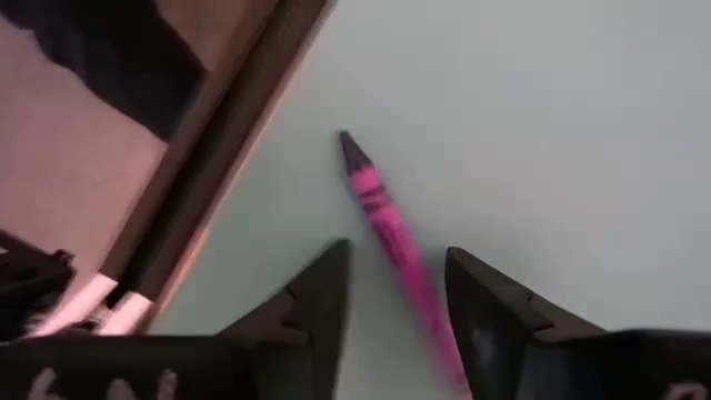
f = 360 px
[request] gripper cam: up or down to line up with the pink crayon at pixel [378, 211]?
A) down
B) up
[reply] B) up
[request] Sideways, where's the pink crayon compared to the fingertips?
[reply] 4mm to the left.
